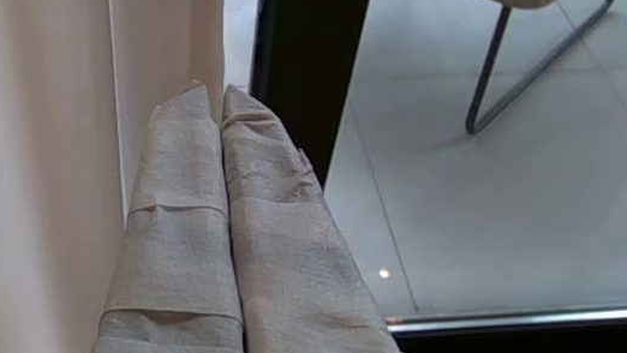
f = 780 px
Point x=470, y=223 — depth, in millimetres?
1369 millimetres

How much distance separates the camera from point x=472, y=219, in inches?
54.2 inches

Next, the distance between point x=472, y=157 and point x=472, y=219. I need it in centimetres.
13.5 centimetres

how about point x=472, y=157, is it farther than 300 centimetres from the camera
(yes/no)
no

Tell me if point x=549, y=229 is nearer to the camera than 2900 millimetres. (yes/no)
yes

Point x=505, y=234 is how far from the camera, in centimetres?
136.5 centimetres

